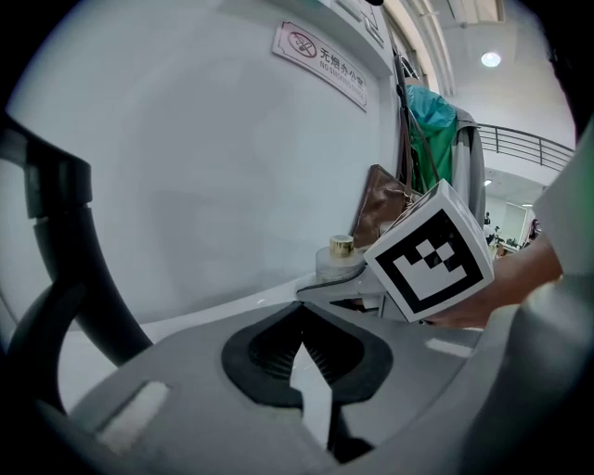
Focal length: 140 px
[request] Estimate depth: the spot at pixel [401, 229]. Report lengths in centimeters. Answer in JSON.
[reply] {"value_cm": 7.3}
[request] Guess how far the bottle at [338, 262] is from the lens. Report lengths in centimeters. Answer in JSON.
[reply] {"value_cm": 15.8}
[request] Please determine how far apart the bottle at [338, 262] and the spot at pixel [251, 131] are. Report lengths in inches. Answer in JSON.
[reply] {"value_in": 7.6}
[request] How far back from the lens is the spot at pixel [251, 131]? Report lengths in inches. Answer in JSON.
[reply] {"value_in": 5.7}
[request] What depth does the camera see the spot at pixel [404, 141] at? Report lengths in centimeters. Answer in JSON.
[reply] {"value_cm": 29.9}
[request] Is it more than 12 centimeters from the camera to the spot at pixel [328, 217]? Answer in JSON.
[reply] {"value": true}
